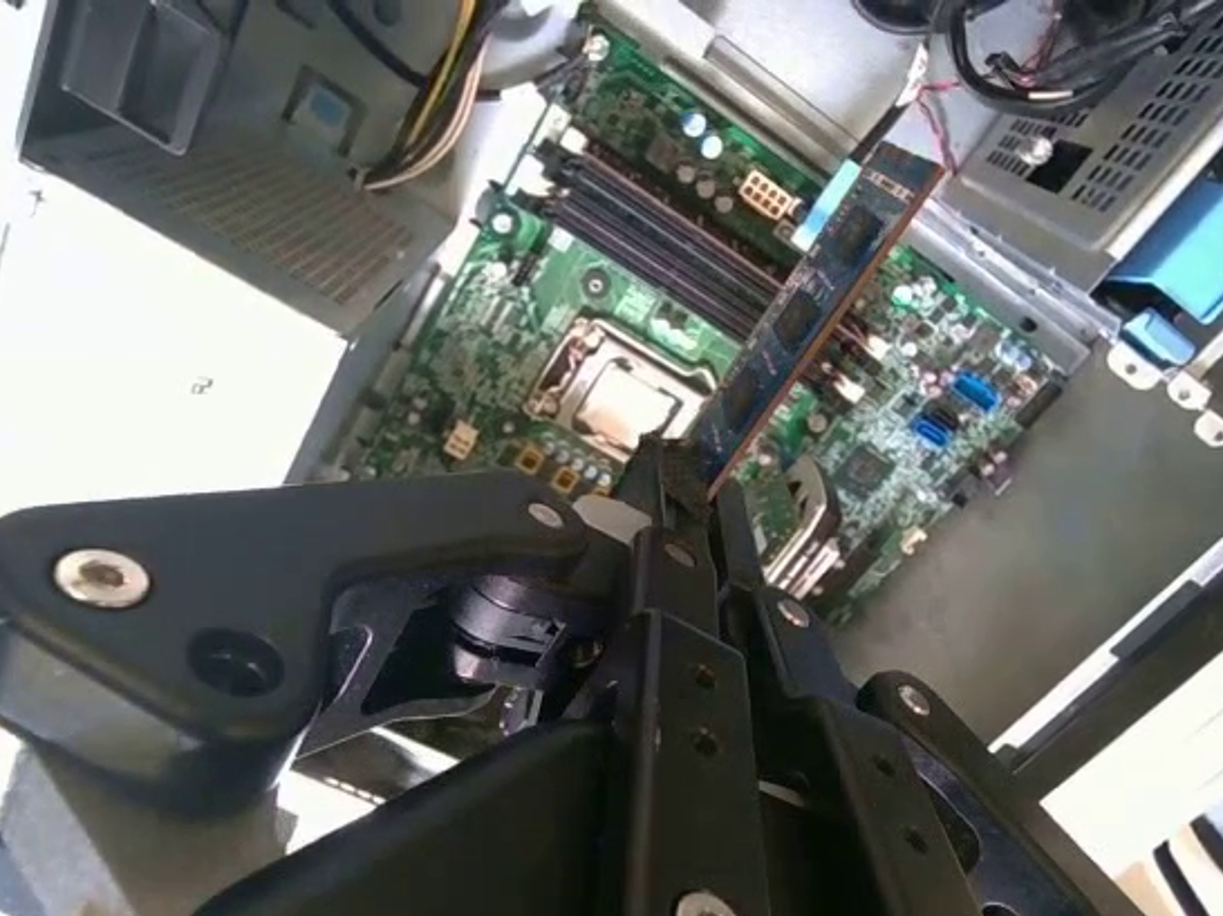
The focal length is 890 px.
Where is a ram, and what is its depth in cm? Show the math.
Position in the image: (811, 307)
Endpoints: (704, 444), (913, 153)
Size in pixels = sqrt((913 - 704)^2 + (444 - 153)^2) = 358 px
Physical size: about 5.7 cm
Depth = focal length * physical size / size in pixels = 890 * 5.7 / 358 = 14.2 cm
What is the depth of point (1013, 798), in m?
0.103
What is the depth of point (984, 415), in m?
0.394
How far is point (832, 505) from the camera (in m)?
0.346
